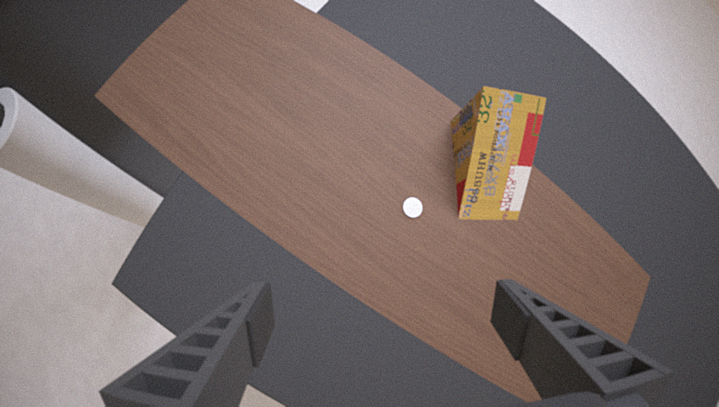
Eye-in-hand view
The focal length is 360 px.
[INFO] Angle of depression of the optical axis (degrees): 75 deg
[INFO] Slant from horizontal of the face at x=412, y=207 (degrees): 0 deg
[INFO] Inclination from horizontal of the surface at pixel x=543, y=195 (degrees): 0 deg
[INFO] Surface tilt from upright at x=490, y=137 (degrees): 54 deg
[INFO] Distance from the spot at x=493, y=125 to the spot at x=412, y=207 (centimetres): 10.8 centimeters
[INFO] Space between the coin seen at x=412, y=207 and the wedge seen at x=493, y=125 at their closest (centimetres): 3.8 centimeters
